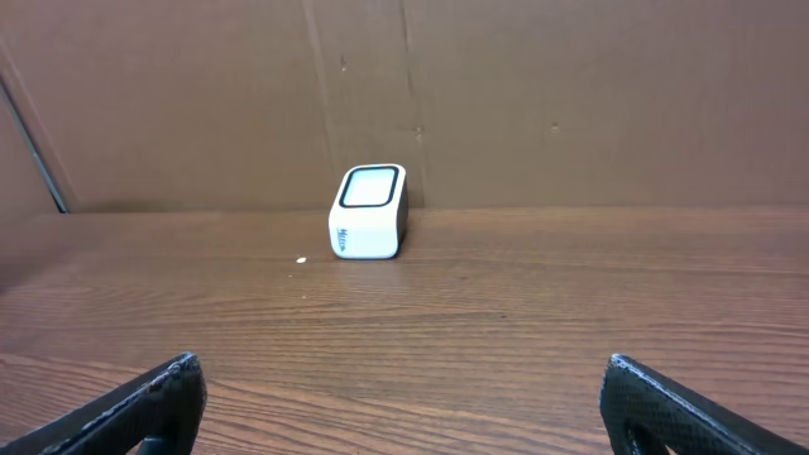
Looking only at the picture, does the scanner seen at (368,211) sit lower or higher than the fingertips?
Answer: Higher.
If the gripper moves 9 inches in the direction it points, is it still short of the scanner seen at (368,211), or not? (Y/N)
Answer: Y.
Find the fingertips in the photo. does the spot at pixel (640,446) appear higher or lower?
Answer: Lower.
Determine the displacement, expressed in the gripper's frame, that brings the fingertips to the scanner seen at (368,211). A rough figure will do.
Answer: 4 centimetres left, then 13 centimetres down, then 40 centimetres forward.
